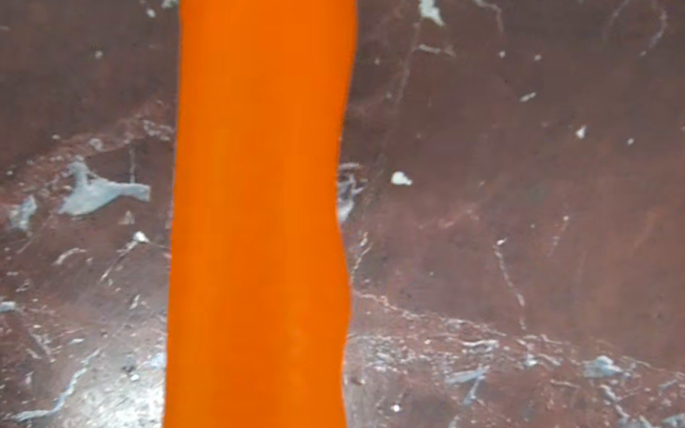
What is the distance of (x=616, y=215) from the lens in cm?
17.4

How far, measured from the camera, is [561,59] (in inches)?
6.42

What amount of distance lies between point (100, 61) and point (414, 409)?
134 mm

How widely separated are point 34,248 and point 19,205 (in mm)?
12

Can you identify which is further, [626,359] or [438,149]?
[626,359]

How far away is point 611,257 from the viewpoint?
17.7cm

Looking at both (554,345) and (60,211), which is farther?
(554,345)

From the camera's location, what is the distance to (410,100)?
6.25 inches

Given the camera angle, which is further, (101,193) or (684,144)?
(684,144)

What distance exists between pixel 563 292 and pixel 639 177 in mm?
35

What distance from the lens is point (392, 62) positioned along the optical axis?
0.156 m

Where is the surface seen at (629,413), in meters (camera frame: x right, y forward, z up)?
(0.090, 0.189, -0.061)

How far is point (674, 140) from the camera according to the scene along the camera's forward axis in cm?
17.3

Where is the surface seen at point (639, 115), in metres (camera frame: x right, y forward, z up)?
(0.077, 0.170, 0.023)

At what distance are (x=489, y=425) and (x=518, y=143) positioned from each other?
83mm

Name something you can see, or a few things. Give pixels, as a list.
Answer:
- orange-handled sickle (257, 198)

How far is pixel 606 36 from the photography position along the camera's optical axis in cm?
16.4

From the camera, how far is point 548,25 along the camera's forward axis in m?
0.161
